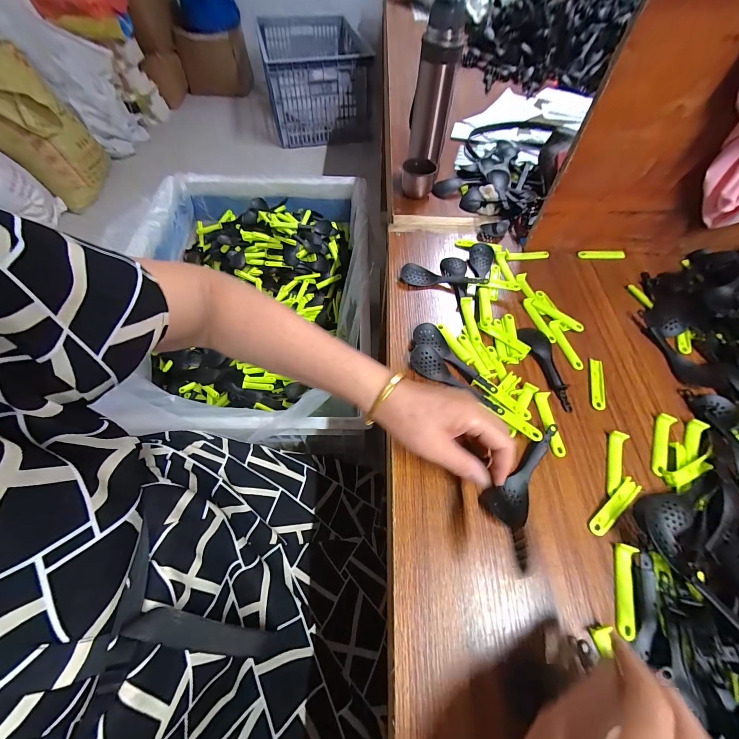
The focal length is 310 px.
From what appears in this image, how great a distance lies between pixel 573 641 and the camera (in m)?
0.277

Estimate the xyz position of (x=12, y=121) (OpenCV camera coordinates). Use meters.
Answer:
(-1.606, -1.116, 1.407)

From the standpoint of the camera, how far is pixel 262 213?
0.954m

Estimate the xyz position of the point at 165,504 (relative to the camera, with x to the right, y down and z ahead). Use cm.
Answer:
(-22.1, 14.5, 33.8)

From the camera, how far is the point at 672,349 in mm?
443

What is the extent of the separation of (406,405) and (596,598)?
0.251 metres

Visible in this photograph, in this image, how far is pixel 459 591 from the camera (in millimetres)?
291

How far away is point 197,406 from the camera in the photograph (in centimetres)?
59.4

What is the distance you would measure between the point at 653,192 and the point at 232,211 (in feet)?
3.564

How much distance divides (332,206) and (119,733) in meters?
1.136

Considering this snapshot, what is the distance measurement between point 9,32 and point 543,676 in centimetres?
297.9

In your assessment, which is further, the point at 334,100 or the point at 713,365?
the point at 334,100

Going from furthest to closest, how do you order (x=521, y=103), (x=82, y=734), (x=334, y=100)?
1. (x=334, y=100)
2. (x=521, y=103)
3. (x=82, y=734)

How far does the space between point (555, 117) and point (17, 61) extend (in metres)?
2.116

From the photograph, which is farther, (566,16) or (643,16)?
(566,16)

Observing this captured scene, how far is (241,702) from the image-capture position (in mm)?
355

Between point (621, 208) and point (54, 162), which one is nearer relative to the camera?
point (621, 208)

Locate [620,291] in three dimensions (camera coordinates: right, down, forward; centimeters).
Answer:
(40.2, -12.7, 50.8)

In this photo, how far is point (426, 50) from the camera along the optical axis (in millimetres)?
515

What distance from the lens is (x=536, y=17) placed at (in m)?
0.962

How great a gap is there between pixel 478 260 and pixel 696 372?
331 mm

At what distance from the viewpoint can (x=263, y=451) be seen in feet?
1.760

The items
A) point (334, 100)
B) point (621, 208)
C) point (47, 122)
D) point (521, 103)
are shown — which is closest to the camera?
point (621, 208)
